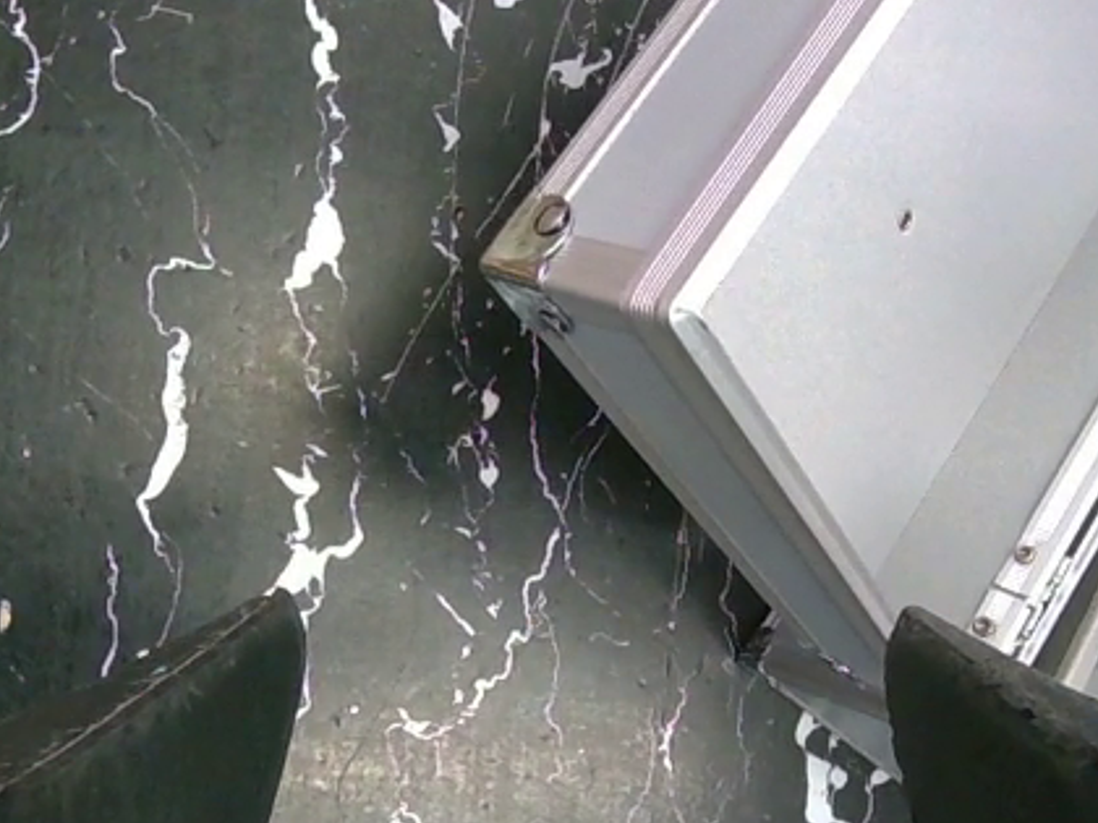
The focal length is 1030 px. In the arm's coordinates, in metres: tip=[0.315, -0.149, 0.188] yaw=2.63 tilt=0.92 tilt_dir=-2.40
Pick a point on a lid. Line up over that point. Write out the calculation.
Lid: at (960, 202)
Spot straight below the gripper: (382, 552)
Error right in the image ≈ 0.125 m
Error up in the image ≈ 0.091 m
Image right, in the arm's axes = (cos(yaw), sin(yaw)) = (cos(2.63), sin(2.63)) = (-0.872, 0.490)
Image up, in the arm's axes = (-sin(yaw), cos(yaw)) = (-0.490, -0.872)
Move = error right × image right + error up × image up = 0.125 × (-0.872, 0.490) + 0.091 × (-0.490, -0.872) = (-0.154, -0.018) m
Target = tip + move = (0.315, -0.149) + (-0.154, -0.018) = (0.161, -0.167) m
Length of the move = √((-0.154)² + (-0.018)²) = 0.155 m
Lined up before moving (within 0.02 m)? 0.155 ≥ 0.02, so no
